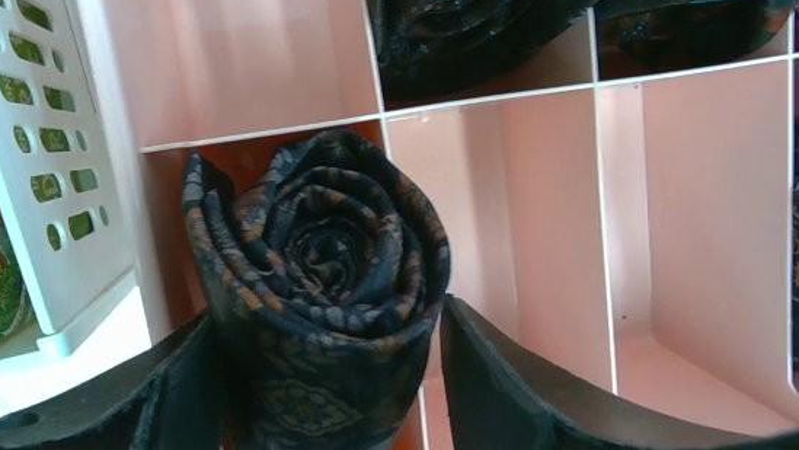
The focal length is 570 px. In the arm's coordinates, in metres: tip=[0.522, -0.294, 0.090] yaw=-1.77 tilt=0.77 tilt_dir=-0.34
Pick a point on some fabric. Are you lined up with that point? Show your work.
Fabric: pixel (325, 262)
Spot straight below the gripper: (336, 313)
Gap right in the picture ≈ -0.004 m
Gap up in the picture ≈ 0.016 m
Picture right, in the arm's axes = (cos(yaw), sin(yaw)) = (cos(-1.77), sin(-1.77)) = (-0.198, -0.980)
Picture up, in the arm's axes = (-sin(yaw), cos(yaw)) = (0.980, -0.198)
Move = gap right * picture right + gap up * picture up = -0.004 * (-0.198, -0.980) + 0.016 * (0.980, -0.198) = (0.016, 0.001) m
Target = tip + move = (0.522, -0.294) + (0.016, 0.001) = (0.538, -0.293) m
Length of the move = sqrt(0.016^2 + 0.001^2) = 0.016 m
Lined up (within 0.02 m)? 0.016 < 0.02, so yes
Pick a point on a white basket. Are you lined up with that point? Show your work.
White basket: pixel (73, 275)
Spot straight below the gripper: (336, 313)
Gap right in the picture ≈ -0.066 m
Gap up in the picture ≈ 0.011 m
Picture right, in the arm's axes = (cos(yaw), sin(yaw)) = (cos(-1.77), sin(-1.77)) = (-0.198, -0.980)
Picture up, in the arm's axes = (-sin(yaw), cos(yaw)) = (0.980, -0.198)
Move = gap right * picture right + gap up * picture up = -0.066 * (-0.198, -0.980) + 0.011 * (0.980, -0.198) = (0.024, 0.063) m
Target = tip + move = (0.522, -0.294) + (0.024, 0.063) = (0.546, -0.231) m
Length of the move = sqrt(0.024^2 + 0.063^2) = 0.067 m
Lined up (within 0.02 m)? 0.067 >= 0.02, so no
